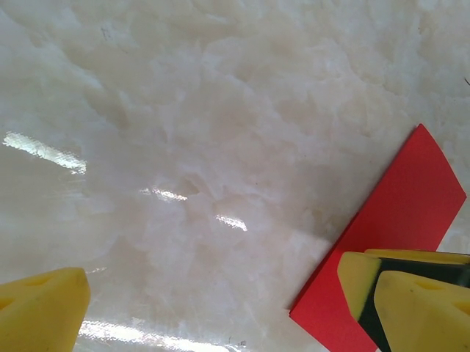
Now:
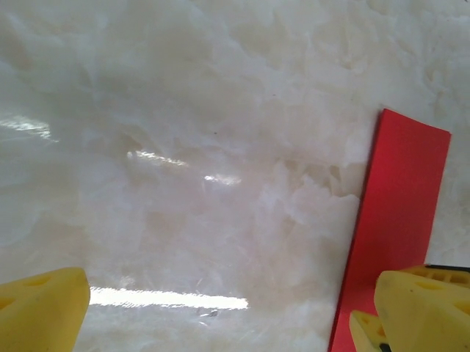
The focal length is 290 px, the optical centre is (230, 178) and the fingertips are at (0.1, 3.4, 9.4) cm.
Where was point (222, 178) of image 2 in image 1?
[259, 221]
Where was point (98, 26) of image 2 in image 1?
[178, 99]
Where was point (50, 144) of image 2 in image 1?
[132, 184]
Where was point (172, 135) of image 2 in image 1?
[222, 183]
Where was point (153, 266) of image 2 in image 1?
[196, 292]
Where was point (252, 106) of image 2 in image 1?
[288, 164]
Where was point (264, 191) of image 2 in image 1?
[293, 235]
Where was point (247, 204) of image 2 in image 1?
[279, 245]
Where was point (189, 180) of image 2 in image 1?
[233, 221]
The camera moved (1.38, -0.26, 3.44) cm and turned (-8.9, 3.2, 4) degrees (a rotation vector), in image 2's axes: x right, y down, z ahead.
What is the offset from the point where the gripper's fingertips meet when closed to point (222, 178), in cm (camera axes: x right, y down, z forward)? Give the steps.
In image 1: (259, 221)
Lens distortion: small
Corrected for the turn = (259, 221) rotated by (8.9, -3.2, -4) degrees = (244, 174)
Parallax in x = 244 - 222 = 22 px
Pixels from centre = 244 - 230 = 14 px
Depth = (focal length * move right - pixels from centre * move ahead) / parallax = (290 * 1.38 - 14 * 3.44) / 22 = (400.2 - 48.16) / 22 = 352.04 / 22 = 16.0 cm
Right of the camera = (x - centre x) * depth / focal length = (222 - 230) * 16.0 / 290 = -0.4 cm
Down from the camera = (y - centre y) * depth / focal length = (178 - 178) * 16.0 / 290 = 0.0 cm
Offset = (right, down, depth) - fingertips = (-0.4, 0.0, 16.0) - (0.1, 3.4, 9.4) = (-0.5, -3.4, 6.6) cm
Would closing now pinch that exact spot? no
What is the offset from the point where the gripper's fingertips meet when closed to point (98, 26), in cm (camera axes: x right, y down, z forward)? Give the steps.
In image 1: (178, 99)
Lens distortion: small
Corrected for the turn = (178, 99) rotated by (8.9, -3.2, -4) degrees = (150, 51)
Parallax in x = 150 - 98 = 52 px
Pixels from centre = 150 - 230 = -80 px
Depth = (focal length * move right - pixels from centre * move ahead) / parallax = (290 * 1.38 - (-80) * 3.44) / 52 = (400.2 - (-275.2)) / 52 = 675.4 / 52 = 13.0 cm
Right of the camera = (x - centre x) * depth / focal length = (98 - 230) * 13.0 / 290 = -5.9 cm
Down from the camera = (y - centre y) * depth / focal length = (26 - 178) * 13.0 / 290 = -6.8 cm
Offset = (right, down, depth) - fingertips = (-5.9, -6.8, 13.0) - (0.1, 3.4, 9.4) = (-6.0, -10.2, 3.6) cm
Would closing now pinch that exact spot? no
